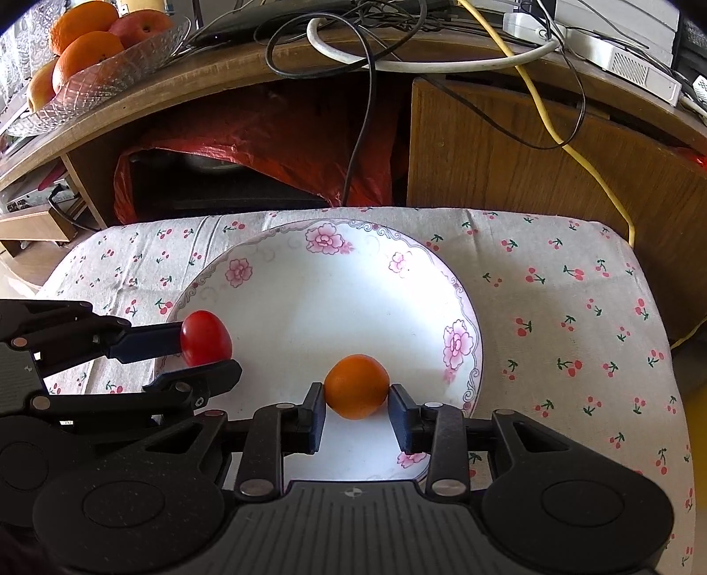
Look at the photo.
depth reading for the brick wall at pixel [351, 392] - not in this picture
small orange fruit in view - yes
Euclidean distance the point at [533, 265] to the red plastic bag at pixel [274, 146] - 263 mm
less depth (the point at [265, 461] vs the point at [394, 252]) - the point at [265, 461]
